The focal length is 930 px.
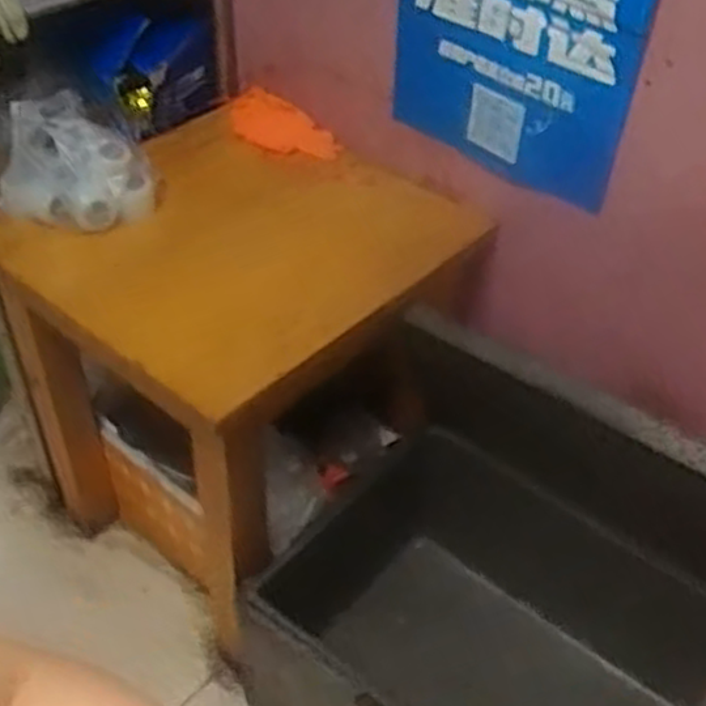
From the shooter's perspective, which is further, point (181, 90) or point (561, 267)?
point (181, 90)

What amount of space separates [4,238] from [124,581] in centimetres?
74.5

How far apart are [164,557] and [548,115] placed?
1057 mm

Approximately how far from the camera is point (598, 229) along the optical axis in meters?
1.398

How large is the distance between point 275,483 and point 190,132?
630mm

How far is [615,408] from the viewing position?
3.926 feet

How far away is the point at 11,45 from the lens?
1.327 meters

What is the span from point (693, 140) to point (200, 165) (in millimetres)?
798

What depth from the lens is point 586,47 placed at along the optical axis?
1.242 meters

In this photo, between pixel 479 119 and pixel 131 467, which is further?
pixel 131 467

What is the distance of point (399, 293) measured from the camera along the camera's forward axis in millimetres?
1329

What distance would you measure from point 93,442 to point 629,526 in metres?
1.000

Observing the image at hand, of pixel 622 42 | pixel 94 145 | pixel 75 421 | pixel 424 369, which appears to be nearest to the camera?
pixel 622 42

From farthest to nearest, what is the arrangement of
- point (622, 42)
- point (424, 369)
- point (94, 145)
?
point (424, 369), point (94, 145), point (622, 42)

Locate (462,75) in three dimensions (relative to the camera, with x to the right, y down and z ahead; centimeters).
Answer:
(16.5, -41.9, 141.9)

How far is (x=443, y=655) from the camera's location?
1766 mm

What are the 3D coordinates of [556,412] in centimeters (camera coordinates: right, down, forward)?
(34.5, 10.1, 157.3)

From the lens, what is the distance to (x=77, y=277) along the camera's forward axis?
4.766 feet

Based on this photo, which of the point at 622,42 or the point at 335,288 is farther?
the point at 335,288

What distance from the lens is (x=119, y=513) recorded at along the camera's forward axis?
1793mm

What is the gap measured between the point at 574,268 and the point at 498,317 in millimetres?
147

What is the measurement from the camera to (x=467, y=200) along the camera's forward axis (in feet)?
4.915

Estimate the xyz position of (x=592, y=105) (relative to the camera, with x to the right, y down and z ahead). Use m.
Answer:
(0.337, -0.348, 1.317)
